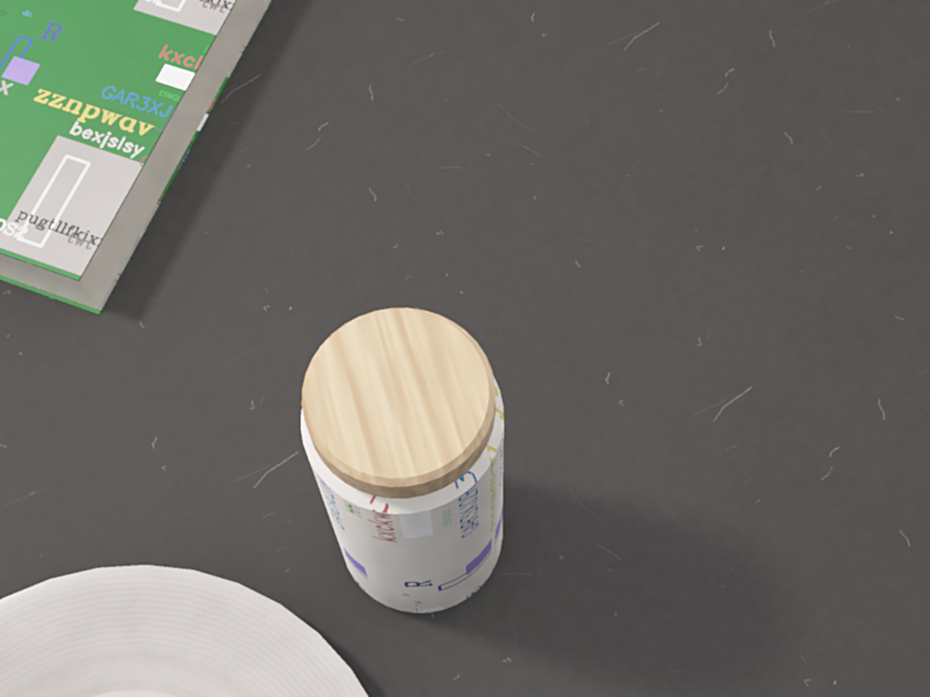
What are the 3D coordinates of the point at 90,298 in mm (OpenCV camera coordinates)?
(-160, -21, 589)

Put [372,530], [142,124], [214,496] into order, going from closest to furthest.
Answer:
[372,530], [214,496], [142,124]

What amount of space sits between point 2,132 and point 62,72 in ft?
0.127

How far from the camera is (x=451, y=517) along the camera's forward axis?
437mm

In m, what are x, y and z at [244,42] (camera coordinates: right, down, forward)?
(-0.105, -0.146, 0.655)

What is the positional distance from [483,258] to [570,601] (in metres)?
0.157

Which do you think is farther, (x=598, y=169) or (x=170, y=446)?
(x=598, y=169)

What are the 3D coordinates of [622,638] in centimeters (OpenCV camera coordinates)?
(6.1, 11.3, 53.4)

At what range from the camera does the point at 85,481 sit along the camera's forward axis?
0.566 metres

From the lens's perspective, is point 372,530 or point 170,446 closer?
point 372,530

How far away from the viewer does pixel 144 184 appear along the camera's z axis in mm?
602

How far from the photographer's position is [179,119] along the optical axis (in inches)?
24.18

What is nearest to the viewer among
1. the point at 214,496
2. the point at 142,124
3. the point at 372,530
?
the point at 372,530

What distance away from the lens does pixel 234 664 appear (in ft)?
1.713

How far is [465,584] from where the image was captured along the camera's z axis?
51.6 cm

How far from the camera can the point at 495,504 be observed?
0.473m

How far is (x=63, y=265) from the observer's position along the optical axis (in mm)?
570

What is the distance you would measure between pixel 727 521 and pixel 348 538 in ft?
0.545

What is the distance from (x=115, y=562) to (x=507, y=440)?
0.165 metres

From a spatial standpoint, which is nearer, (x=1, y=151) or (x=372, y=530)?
(x=372, y=530)

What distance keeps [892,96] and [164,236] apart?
34.0cm

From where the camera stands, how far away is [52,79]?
0.610 metres

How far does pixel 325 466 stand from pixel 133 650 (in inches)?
6.05
